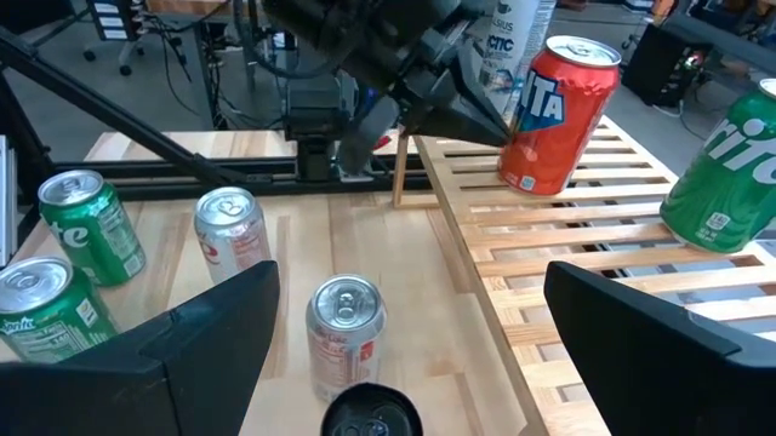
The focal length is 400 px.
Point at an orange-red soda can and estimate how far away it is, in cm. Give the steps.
Position in the image: (557, 115)
Endpoints: (516, 188), (591, 40)
Apparent size = sqrt((591 - 516)^2 + (188 - 40)^2) = 166 px
Actual size ≈ 12.7 cm
Depth = focal length * actual size / apparent size = 400 * 12.7 / 166 = 30.6 cm
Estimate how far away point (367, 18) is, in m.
0.26
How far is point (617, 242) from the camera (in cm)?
32.1
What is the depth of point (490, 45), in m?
0.42
